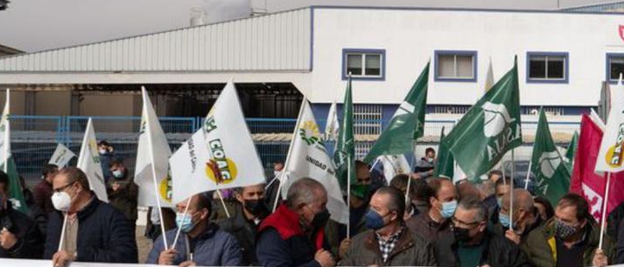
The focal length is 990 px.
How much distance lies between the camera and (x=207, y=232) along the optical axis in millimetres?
6523

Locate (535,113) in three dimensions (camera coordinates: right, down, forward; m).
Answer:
(7.20, -0.64, 31.59)

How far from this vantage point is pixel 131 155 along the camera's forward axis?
900 inches

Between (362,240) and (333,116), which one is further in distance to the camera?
(333,116)

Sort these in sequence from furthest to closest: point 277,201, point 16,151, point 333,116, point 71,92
point 71,92
point 16,151
point 333,116
point 277,201

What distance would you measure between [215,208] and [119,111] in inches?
1535

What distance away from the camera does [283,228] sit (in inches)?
233

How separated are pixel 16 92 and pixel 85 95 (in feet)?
12.3

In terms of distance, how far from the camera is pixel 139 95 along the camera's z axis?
42643 mm

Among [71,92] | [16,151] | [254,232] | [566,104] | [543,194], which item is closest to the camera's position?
[254,232]

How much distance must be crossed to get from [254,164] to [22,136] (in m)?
17.2

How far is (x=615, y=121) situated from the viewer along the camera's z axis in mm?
6812

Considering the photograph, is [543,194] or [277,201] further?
[543,194]

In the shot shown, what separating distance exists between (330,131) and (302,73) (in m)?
21.9

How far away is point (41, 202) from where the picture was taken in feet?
35.7

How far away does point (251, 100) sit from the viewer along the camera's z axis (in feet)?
141

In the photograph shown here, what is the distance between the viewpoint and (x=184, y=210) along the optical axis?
642 centimetres

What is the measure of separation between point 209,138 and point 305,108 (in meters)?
3.07

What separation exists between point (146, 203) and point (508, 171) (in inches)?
466

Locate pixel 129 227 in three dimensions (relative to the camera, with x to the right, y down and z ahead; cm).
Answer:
(-121, 63, 680)

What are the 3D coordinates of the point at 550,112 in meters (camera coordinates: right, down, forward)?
(8.67, -0.75, 35.53)

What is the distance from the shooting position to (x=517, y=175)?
71.0ft
